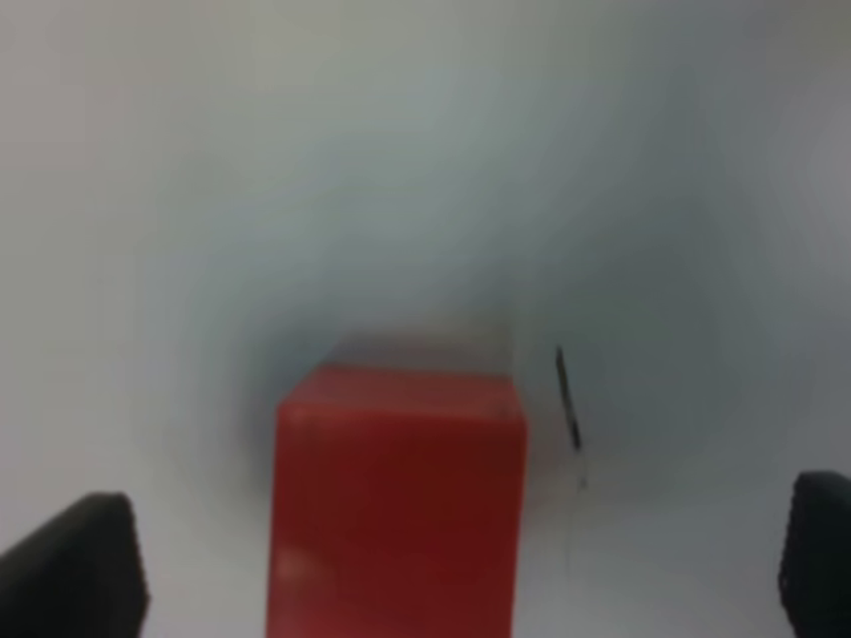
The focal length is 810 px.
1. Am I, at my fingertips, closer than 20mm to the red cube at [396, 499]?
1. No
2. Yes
2
